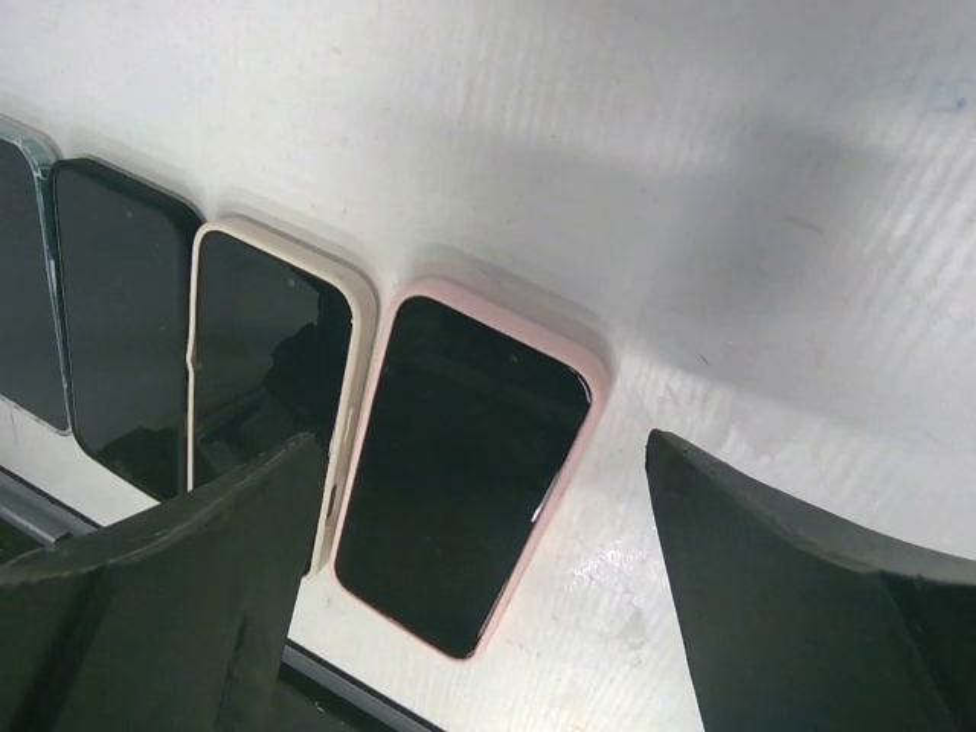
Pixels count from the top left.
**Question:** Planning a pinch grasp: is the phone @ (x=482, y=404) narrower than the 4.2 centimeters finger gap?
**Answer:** no

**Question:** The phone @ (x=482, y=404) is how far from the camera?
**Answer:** 19.3 centimeters

